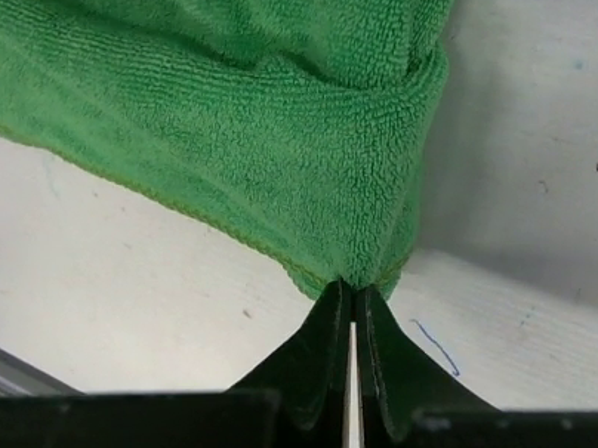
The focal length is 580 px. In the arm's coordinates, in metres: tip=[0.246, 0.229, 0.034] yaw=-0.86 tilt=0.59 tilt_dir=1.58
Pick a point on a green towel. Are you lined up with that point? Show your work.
Green towel: pixel (231, 55)
Spot straight below the gripper: (384, 262)
Gap right in the image ≈ -0.044 m
Gap up in the image ≈ 0.053 m
Image right, in the arm's axes = (cos(yaw), sin(yaw)) = (cos(-0.86), sin(-0.86)) = (0.652, -0.758)
Image up, in the arm's axes = (-sin(yaw), cos(yaw)) = (0.758, 0.652)
Move = gap right × image right + gap up × image up = -0.044 × (0.652, -0.758) + 0.053 × (0.758, 0.652) = (0.011, 0.068) m
Target = tip + move = (0.246, 0.229) + (0.011, 0.068) = (0.257, 0.297) m
Length of the move = √(0.011² + 0.068²) = 0.069 m
Lined up (within 0.02 m)? 0.069 ≥ 0.02, so no
